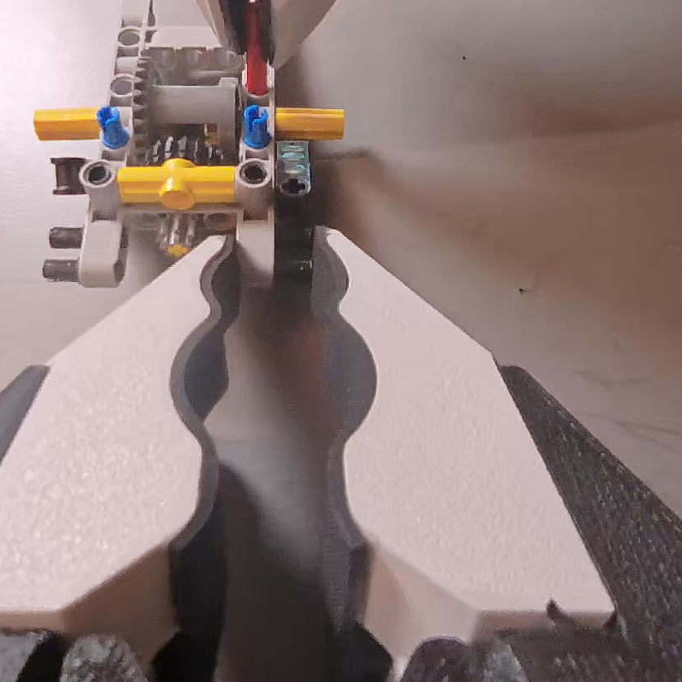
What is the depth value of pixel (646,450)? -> around 143 millimeters
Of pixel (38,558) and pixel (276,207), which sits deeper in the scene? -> pixel (276,207)
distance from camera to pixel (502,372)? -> around 97 millimeters
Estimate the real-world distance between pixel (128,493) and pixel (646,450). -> around 109 millimeters
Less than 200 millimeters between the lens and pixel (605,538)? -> yep
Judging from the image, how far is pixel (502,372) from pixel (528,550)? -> around 29 millimeters
